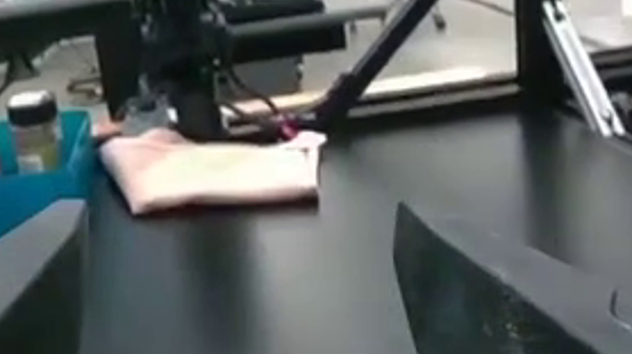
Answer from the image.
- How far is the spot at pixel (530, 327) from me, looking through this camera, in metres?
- That's 0.079 m.
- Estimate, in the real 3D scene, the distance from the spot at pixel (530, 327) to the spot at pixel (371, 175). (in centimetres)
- The distance is about 59.5 cm.
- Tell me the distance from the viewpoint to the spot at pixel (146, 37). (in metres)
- 0.715 m or so.
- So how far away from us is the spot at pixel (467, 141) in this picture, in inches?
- It's about 28.9 in away.
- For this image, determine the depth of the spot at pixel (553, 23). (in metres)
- 0.778 m, roughly.
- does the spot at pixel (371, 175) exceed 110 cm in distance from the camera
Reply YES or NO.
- NO
